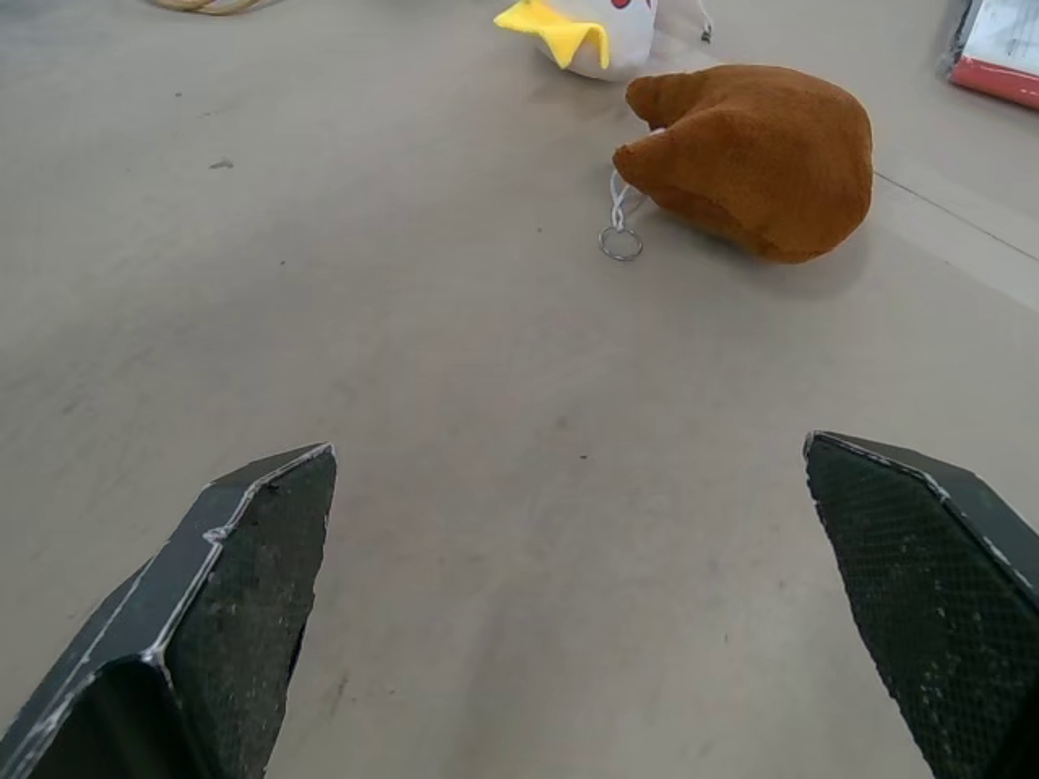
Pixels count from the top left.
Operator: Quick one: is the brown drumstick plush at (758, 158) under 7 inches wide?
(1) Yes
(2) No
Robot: (1)
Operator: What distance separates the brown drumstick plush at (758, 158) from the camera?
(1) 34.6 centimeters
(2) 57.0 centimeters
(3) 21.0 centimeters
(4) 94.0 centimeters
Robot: (3)
